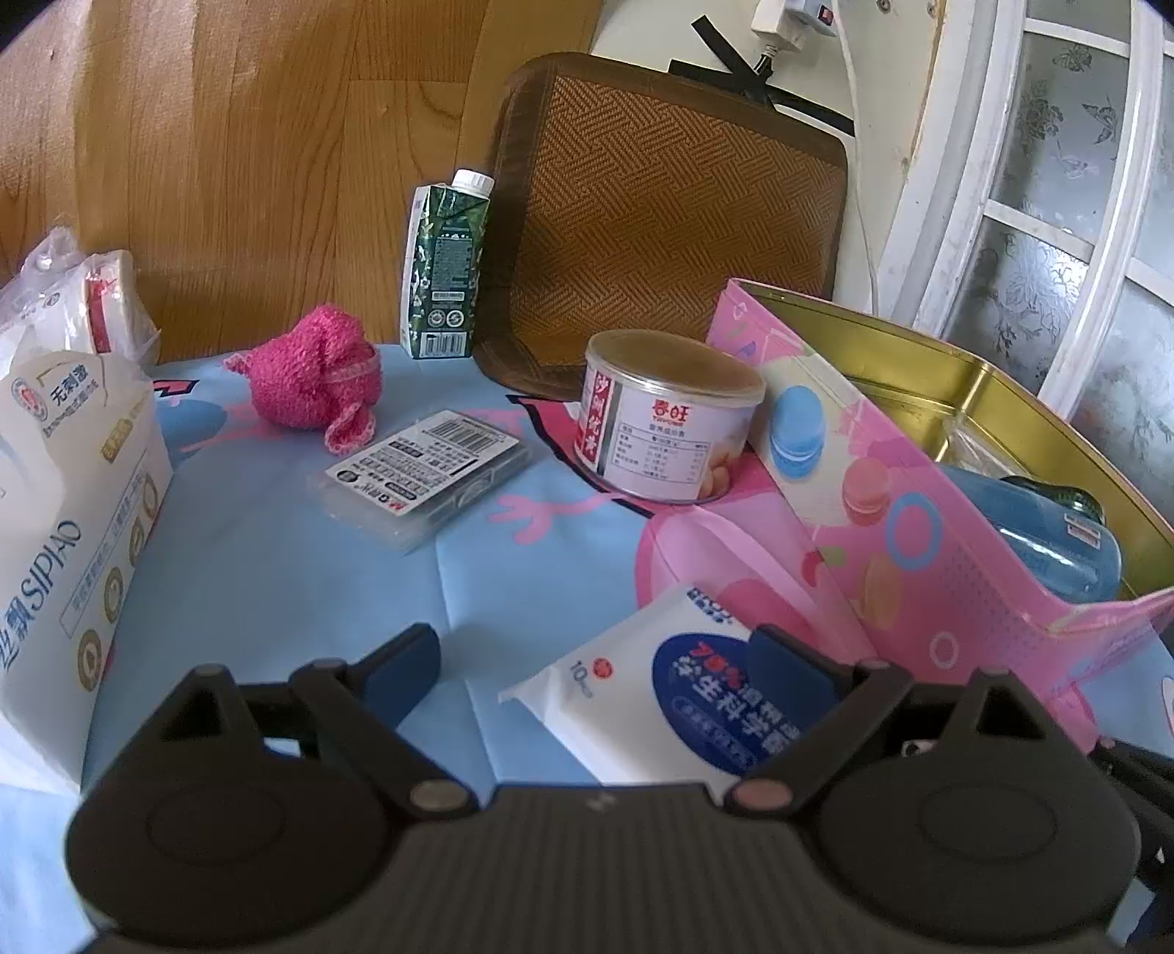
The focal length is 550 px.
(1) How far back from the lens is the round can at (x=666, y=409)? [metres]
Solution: 0.220 m or so.
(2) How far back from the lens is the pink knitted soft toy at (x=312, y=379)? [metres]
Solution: 0.214 m or so.
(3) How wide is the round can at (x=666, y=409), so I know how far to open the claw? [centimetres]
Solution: roughly 7.6 cm
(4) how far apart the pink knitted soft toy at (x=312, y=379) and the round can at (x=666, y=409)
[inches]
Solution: approx 6.1 in
